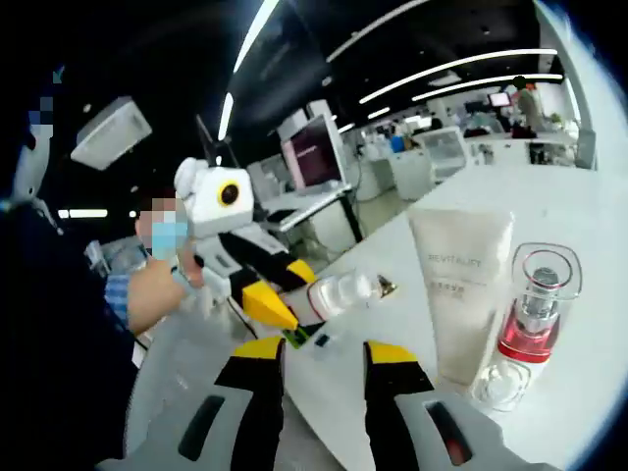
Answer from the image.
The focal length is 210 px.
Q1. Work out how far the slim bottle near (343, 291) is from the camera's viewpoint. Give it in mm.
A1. about 133 millimeters

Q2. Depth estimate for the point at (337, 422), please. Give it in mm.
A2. about 166 millimeters

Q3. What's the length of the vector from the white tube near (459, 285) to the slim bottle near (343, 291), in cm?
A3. about 7.2 centimeters

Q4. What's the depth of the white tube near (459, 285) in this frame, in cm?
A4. about 9.7 centimeters

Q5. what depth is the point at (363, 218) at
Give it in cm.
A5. about 309.6 centimeters

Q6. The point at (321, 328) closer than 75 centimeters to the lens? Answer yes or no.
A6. yes

